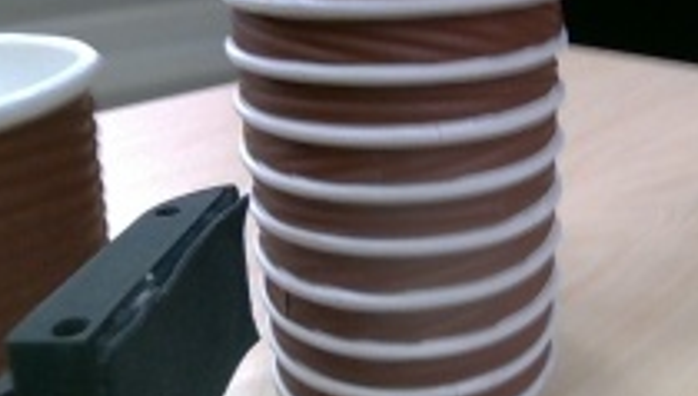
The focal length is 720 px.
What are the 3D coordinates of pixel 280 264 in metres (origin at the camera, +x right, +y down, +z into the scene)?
(-0.017, 0.017, 0.192)

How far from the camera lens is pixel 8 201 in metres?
0.117

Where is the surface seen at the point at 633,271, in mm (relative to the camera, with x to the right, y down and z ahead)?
(107, 28, 261)

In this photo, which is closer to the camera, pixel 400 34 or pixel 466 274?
pixel 400 34

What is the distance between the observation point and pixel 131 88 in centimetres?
151.6

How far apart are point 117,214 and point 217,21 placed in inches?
50.49

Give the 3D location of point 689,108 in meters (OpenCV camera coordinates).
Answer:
(0.218, -0.058, 0.436)

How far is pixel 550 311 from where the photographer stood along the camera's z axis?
20.3 cm

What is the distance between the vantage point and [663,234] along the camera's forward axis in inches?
11.18

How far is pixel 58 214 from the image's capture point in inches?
5.00

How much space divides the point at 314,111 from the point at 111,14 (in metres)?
1.401

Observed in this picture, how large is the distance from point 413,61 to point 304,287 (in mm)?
66

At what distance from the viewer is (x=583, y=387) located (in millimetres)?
204

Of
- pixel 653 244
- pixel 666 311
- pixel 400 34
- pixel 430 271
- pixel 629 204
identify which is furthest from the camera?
pixel 629 204

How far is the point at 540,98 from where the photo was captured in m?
0.170

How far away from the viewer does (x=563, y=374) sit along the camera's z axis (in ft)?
0.691

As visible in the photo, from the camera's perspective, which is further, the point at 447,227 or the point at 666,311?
the point at 666,311

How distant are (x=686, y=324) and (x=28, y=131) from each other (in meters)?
0.200

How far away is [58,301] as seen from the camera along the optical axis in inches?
2.88

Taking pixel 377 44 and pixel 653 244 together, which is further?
pixel 653 244

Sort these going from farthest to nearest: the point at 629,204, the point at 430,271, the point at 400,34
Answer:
the point at 629,204 → the point at 430,271 → the point at 400,34

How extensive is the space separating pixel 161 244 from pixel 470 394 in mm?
124
